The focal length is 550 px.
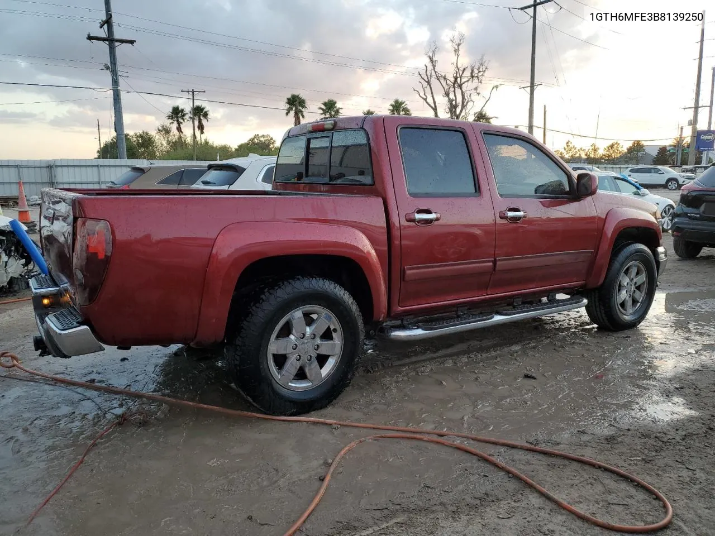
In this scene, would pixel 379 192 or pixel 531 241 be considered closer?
pixel 379 192

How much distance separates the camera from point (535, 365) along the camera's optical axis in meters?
4.43

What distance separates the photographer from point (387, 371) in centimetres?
430

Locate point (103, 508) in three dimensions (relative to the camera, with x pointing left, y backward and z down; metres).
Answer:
(1.16, -2.53, 1.10)

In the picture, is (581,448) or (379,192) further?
(379,192)

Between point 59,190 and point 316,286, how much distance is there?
1799 mm

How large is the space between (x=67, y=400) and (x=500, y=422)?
2.87m

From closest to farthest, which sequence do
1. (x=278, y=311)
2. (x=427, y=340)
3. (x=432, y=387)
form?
1. (x=278, y=311)
2. (x=432, y=387)
3. (x=427, y=340)

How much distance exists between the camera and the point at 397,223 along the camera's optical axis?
12.0 ft

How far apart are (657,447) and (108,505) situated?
9.43ft

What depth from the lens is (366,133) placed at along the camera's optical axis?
12.6 feet

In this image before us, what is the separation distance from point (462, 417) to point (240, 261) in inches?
65.9

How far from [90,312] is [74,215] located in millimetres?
510

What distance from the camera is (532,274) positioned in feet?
14.8

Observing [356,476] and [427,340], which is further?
[427,340]

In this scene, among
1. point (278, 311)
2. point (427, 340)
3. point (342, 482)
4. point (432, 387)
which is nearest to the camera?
point (342, 482)

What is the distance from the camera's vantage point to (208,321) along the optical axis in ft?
10.1

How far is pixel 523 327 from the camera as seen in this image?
5582mm

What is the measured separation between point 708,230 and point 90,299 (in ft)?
29.2

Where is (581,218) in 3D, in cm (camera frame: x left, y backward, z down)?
(-190, -470, -42)

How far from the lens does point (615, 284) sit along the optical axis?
512cm

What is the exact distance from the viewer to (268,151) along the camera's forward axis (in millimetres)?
51438

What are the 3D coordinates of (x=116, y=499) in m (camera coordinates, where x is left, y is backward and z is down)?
(1.13, -2.61, 1.09)
